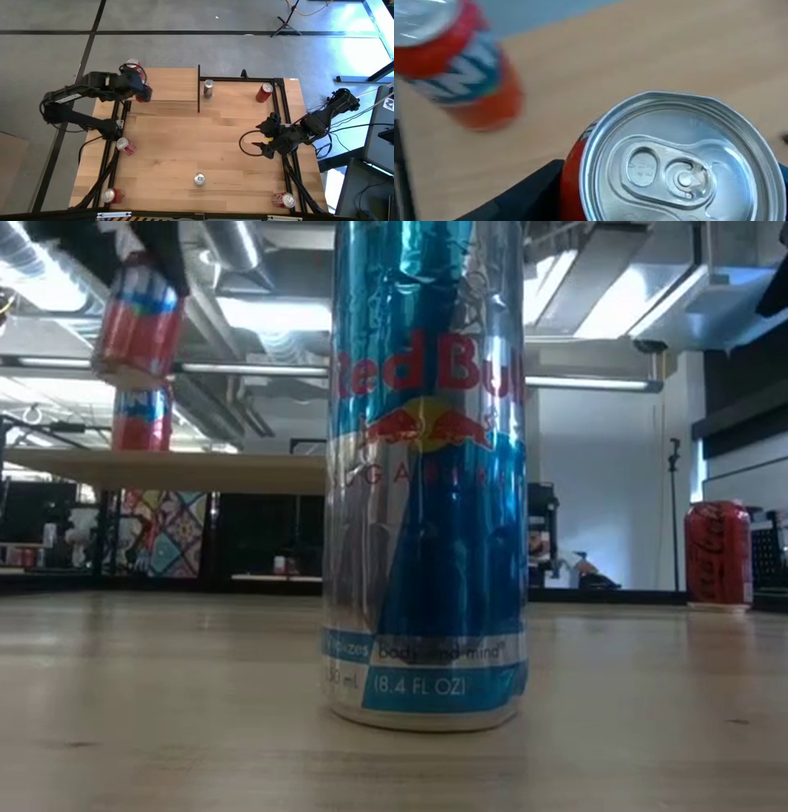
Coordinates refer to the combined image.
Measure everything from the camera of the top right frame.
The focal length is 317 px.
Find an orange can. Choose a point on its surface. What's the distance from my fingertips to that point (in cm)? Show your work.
Where the fingertips would meet: at (650, 173), depth ≈ 11.0 cm
Orange can: at (438, 47), depth ≈ 17.2 cm
Ahead = object depth - fingertip depth = 17.2 - 11.0 = 6.2 cm
Right of the fingertips ≈ -11.0 cm
Down from the fingertips ≈ -5.8 cm
Distance = √(ahead² + right² + down²) = √(6.2² + (-11.0)² + (-5.8)²) = 13.9 cm
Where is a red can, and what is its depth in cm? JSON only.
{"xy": [672, 198], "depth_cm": 8.1}
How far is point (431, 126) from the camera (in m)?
0.28
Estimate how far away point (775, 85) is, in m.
0.30
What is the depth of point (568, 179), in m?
0.09
